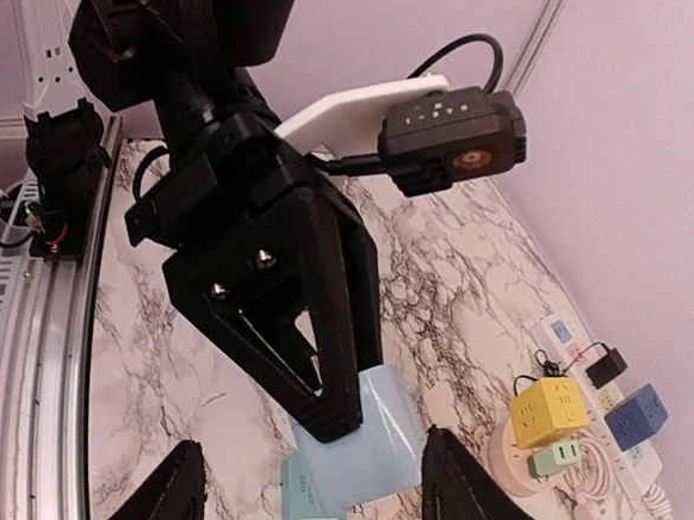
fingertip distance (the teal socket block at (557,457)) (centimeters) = 37.0
